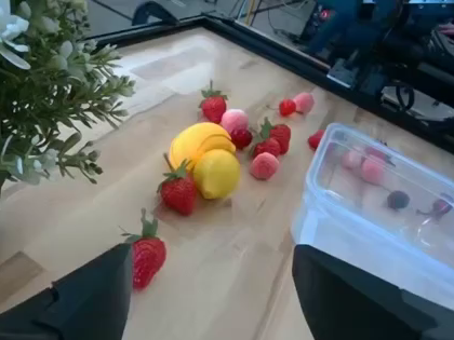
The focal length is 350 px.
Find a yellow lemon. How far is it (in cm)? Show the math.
Position in the image: (212, 165)
Edge pixels: (216, 149), (216, 198)
Size in the image = 198 − 149 = 49 px
True size ≈ 4.3 cm
Depth = focal length × true size ÷ size in the image = 350 × 4.3 ÷ 49 = 30.7 cm
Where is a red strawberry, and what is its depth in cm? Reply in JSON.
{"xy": [289, 107], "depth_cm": 52.9}
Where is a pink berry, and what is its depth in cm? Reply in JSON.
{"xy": [264, 163], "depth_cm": 34.7}
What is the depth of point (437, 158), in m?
0.59
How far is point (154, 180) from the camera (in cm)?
29.2
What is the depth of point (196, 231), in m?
0.27
